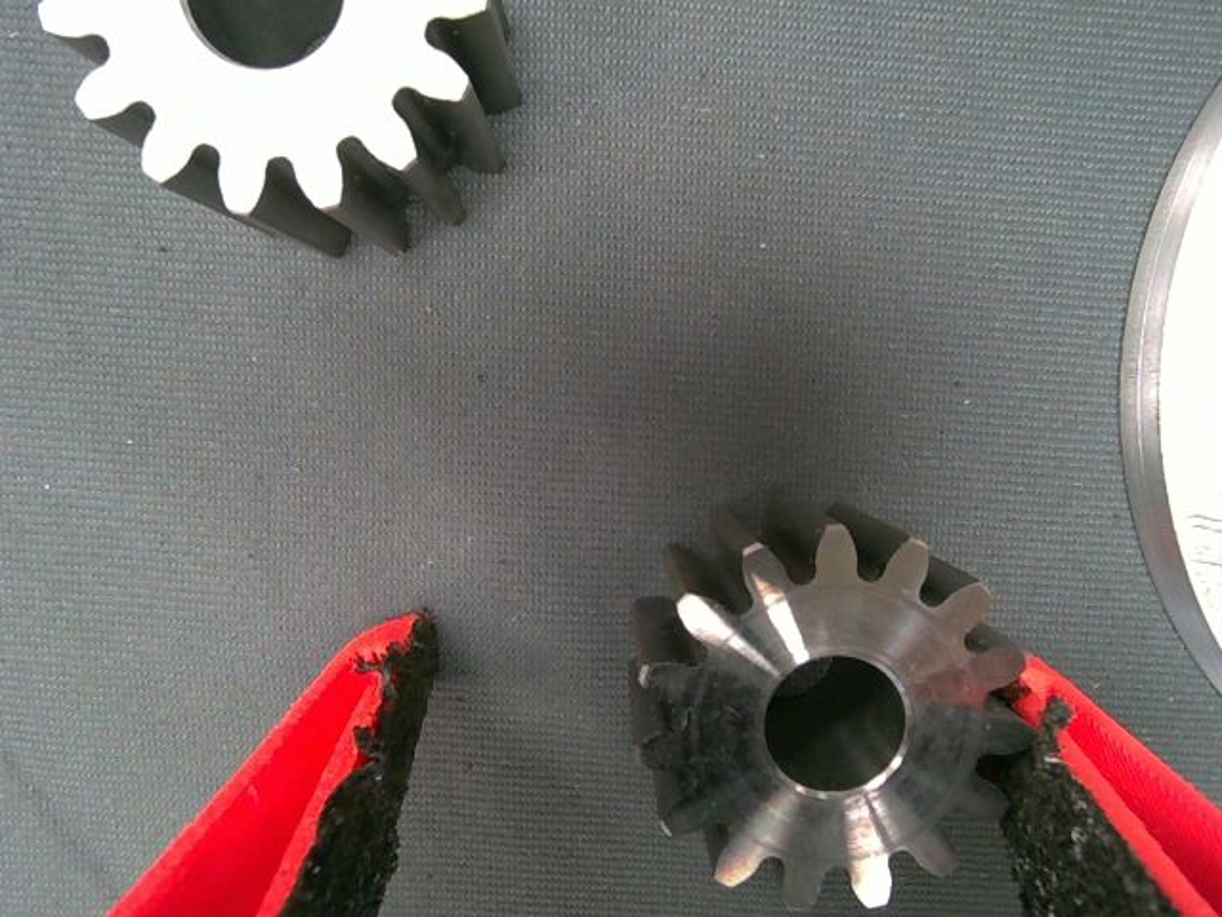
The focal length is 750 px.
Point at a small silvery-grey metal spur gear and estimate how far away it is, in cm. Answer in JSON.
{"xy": [816, 715], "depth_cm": 8.4}
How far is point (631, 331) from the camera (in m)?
0.095
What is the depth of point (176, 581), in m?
0.098
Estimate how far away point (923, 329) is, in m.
0.095
